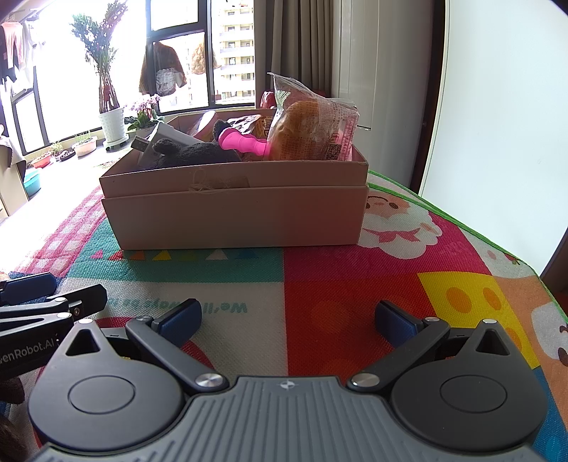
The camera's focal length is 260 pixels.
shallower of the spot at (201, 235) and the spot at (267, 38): spot at (201, 235)
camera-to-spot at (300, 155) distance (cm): 18.7
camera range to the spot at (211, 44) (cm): 217.5
